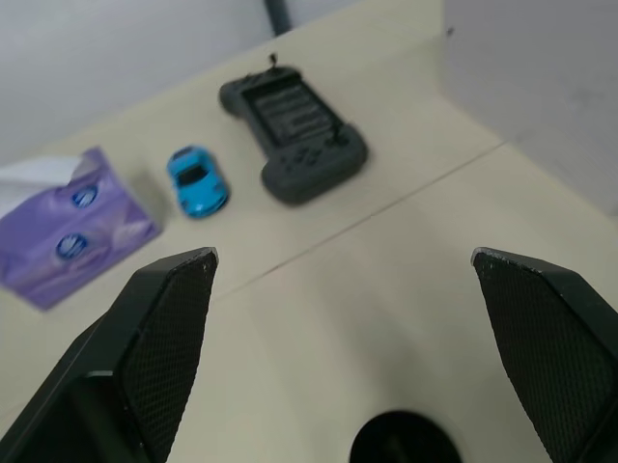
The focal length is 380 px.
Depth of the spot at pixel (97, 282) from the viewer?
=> Looks like 33.6 centimetres.
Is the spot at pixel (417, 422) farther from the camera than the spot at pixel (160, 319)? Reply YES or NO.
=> YES
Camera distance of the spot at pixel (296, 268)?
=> That's 28.9 centimetres.
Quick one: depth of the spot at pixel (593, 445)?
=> It's roughly 6.0 centimetres from the lens.
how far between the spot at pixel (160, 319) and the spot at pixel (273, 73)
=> That's roughly 40.7 centimetres.
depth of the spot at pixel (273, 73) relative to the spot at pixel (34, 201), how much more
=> Depth difference is 11.6 centimetres.
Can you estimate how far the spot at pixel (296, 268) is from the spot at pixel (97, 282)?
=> Roughly 18.5 centimetres.
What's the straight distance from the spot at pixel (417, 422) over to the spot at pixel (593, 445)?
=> ~13.5 centimetres
